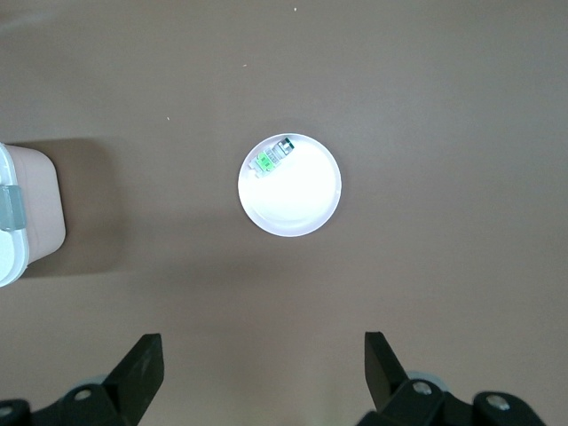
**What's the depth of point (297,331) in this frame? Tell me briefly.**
Point (297,331) sits 66.7 centimeters from the camera.

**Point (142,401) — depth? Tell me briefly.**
Point (142,401) is at a depth of 12.7 centimeters.

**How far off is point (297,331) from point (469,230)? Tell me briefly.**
distance from point (469,230) to point (297,331) is roughly 37.5 centimeters

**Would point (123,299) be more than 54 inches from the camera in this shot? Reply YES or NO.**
NO

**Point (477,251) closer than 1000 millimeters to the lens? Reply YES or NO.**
YES

